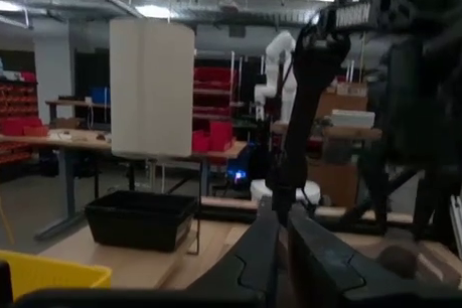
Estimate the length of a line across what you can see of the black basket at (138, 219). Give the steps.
True size ~ 17.7 cm
Opposite edges: (86, 215), (189, 225)
Size in pixels = sqrt((189 - 86)**2 + (225 - 215)**2) = 103 px
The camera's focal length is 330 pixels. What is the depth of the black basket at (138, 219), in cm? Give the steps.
Depth = focal length * true size / size in pixels = 330 * 17.7 / 103 = 56.7 cm
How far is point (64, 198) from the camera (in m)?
2.871
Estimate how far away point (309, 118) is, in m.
0.646
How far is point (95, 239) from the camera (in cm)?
57.1
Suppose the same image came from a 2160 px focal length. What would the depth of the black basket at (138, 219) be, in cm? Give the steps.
Depth = focal length * true size / size in pixels = 2160 * 17.7 / 103 = 371.2 cm
